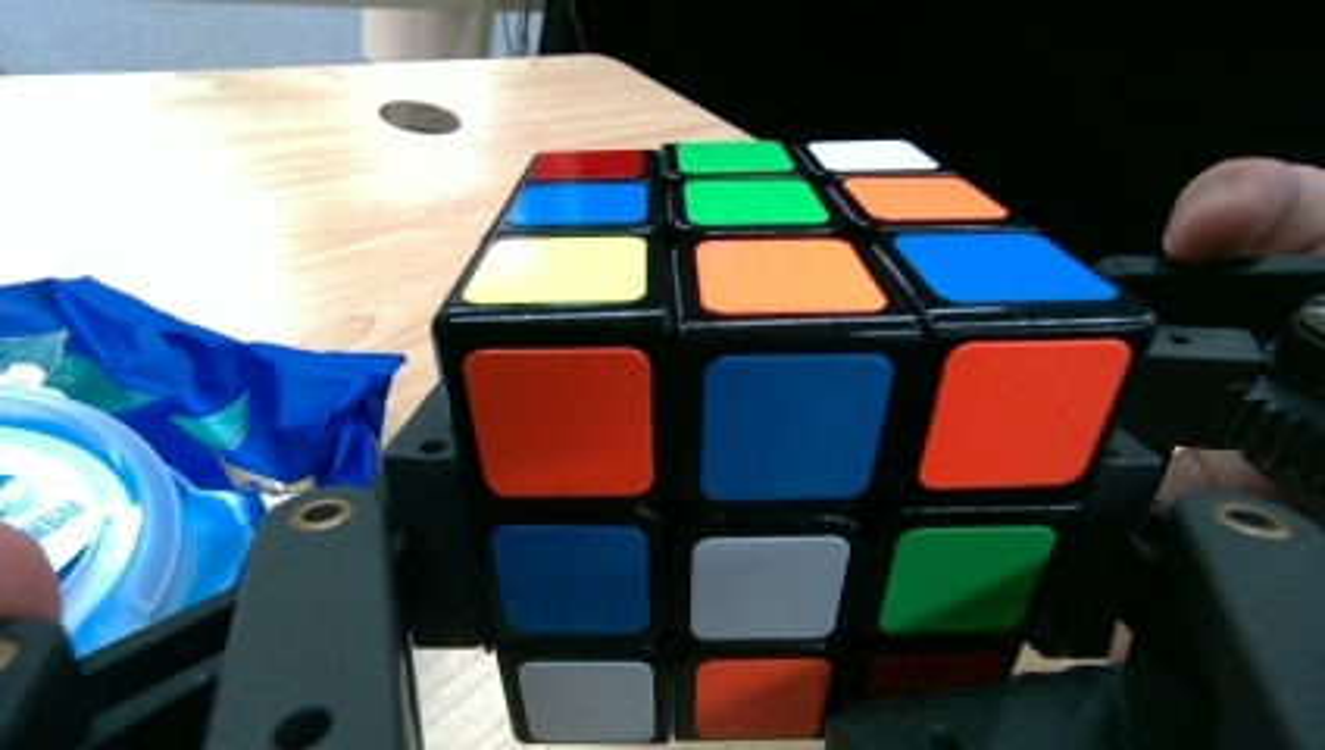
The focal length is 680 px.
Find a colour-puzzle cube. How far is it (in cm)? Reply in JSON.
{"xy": [789, 360], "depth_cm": 5.9}
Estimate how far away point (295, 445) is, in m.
0.184
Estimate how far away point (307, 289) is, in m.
0.276
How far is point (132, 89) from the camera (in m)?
0.360
